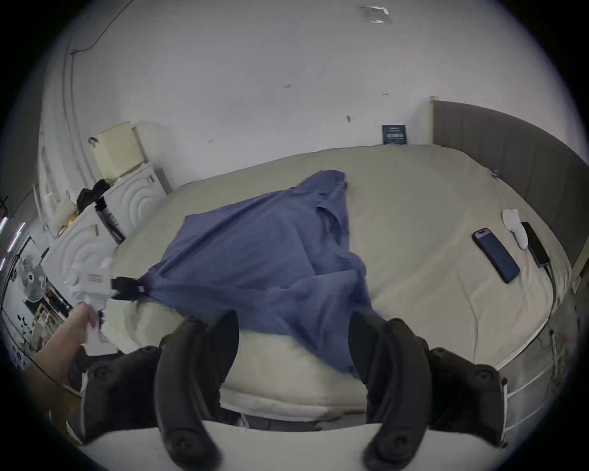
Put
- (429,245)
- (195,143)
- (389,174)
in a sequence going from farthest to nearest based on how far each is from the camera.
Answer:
(195,143), (389,174), (429,245)

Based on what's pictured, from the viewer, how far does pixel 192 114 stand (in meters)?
0.94

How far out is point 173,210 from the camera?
80.6cm

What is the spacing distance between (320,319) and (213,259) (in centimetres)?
31.2

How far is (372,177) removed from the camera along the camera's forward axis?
0.55m

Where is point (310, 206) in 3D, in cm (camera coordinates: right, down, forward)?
(4.3, -7.8, 45.6)

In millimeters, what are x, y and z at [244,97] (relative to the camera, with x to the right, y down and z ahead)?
(-324, -901, 878)

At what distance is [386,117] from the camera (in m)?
0.86

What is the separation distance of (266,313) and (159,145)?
1.69 meters

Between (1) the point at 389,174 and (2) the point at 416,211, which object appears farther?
(1) the point at 389,174

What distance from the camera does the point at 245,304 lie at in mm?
238

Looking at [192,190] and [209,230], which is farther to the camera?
[192,190]

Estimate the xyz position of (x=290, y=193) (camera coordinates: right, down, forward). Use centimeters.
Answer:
(-1.1, -13.4, 53.5)

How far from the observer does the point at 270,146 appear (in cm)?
108.7

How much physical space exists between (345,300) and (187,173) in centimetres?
158.3

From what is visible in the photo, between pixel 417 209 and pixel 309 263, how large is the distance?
325mm

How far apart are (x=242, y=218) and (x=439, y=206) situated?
56.1cm

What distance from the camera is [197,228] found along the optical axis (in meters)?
0.53

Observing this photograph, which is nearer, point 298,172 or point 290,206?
point 290,206

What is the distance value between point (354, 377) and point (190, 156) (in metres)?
1.60

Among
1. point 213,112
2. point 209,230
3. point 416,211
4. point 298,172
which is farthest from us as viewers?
point 213,112

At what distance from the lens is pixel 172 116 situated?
36.90 inches

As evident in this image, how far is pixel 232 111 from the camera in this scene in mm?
939
